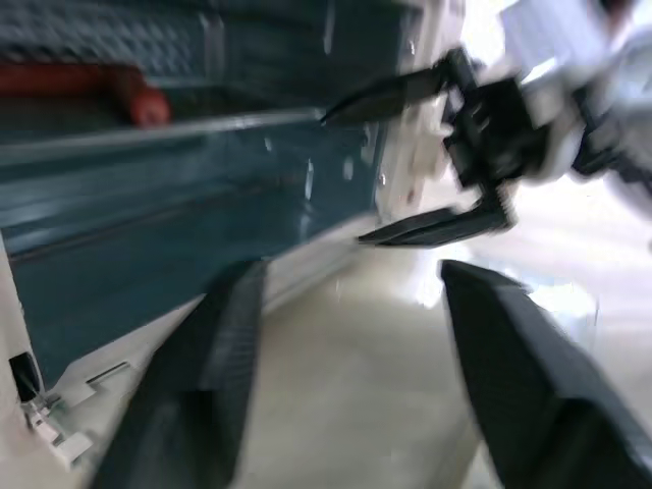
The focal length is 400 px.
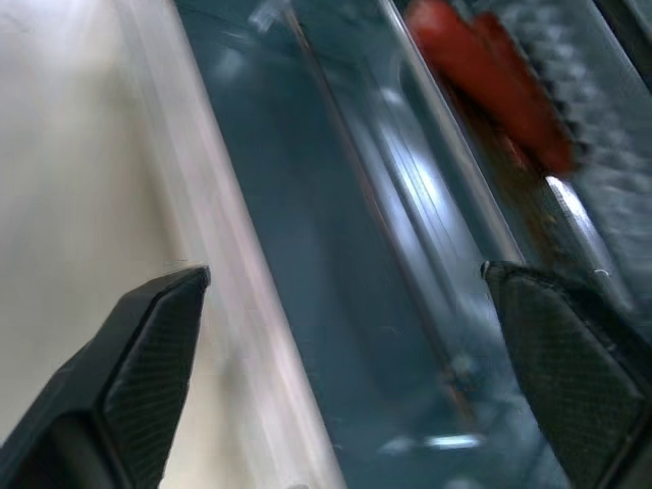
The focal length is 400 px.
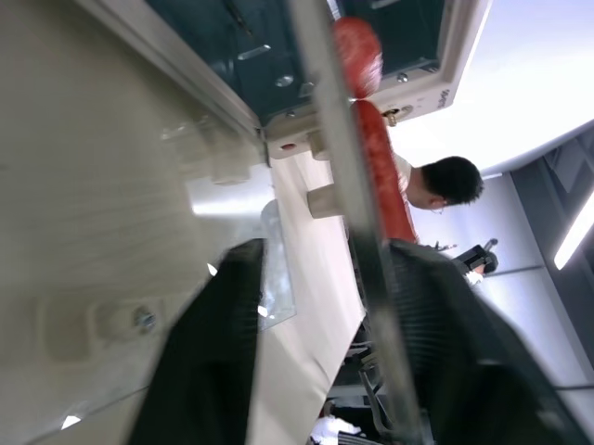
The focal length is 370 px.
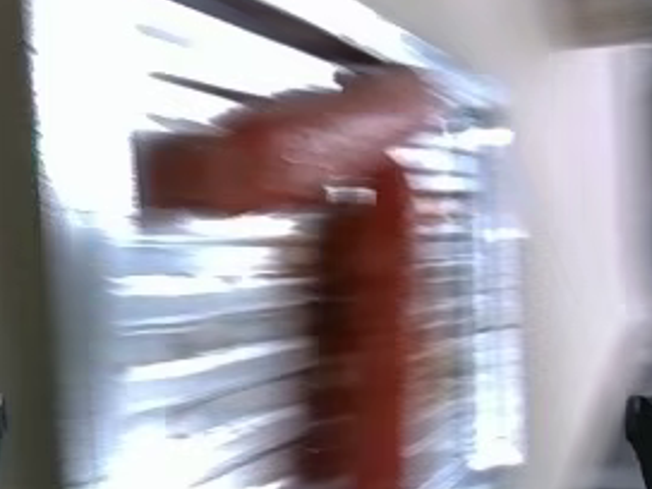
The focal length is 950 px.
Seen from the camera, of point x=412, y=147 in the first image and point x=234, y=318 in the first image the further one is point x=412, y=147 in the first image.
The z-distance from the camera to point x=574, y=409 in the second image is 7 cm.
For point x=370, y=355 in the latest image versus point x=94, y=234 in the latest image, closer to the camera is point x=94, y=234 in the latest image.
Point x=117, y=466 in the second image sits 6 cm from the camera.
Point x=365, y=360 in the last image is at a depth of 17 cm.
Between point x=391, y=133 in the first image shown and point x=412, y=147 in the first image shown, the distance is 2 cm.
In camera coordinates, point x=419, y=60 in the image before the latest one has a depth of 27 cm.
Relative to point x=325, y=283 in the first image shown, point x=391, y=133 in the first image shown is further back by 5 cm.
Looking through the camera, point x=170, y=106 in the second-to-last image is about 18 cm away.
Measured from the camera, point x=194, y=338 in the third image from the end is 9 cm away.
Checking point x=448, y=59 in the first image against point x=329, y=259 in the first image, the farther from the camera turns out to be point x=329, y=259 in the first image.
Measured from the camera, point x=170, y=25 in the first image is 32 cm away.
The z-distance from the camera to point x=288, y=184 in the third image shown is 33 cm.
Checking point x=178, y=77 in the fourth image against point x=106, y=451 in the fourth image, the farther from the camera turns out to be point x=178, y=77 in the fourth image.
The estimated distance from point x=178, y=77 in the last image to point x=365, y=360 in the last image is 7 cm.
